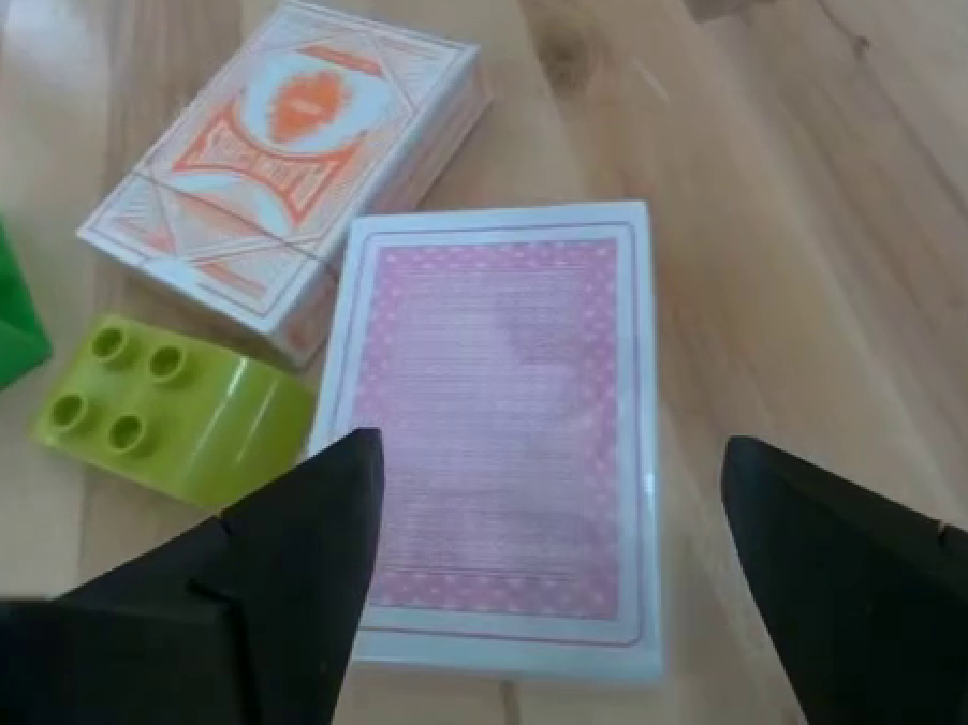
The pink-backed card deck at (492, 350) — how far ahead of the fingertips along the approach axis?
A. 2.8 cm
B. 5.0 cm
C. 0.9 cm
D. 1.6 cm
A
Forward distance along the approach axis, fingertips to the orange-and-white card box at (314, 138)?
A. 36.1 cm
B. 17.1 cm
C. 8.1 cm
C
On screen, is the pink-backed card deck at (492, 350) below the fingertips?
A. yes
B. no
B
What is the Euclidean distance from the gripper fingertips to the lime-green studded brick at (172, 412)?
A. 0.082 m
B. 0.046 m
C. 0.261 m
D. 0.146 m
A
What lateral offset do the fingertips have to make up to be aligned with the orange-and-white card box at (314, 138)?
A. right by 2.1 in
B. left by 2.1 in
B
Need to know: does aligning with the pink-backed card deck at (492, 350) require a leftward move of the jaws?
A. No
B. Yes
B
